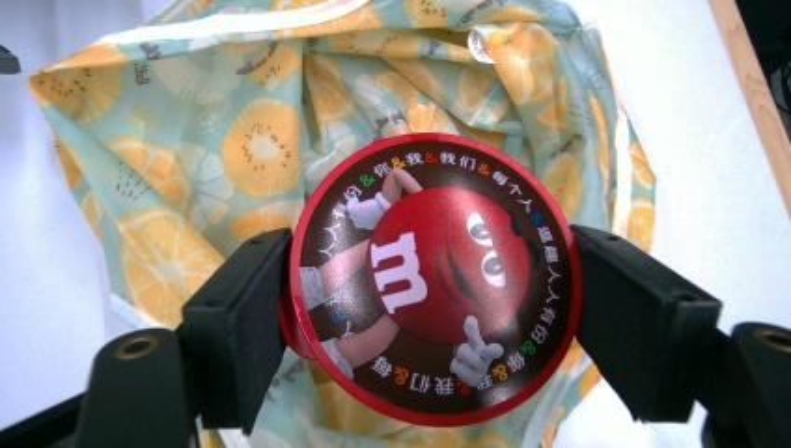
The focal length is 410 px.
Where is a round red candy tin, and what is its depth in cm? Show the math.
Pixel: (435, 284)
Opposite edges: (290, 280), (579, 280)
Span in the image = 579 - 290 = 289 px
Actual span: about 6.3 cm
Distance = focal length * actual span / span in the image = 410 * 6.3 / 289 = 8.9 cm
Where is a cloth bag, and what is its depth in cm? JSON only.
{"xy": [215, 105], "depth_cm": 20.0}
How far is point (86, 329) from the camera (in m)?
0.19
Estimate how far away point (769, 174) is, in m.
0.30
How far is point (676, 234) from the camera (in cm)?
27.1
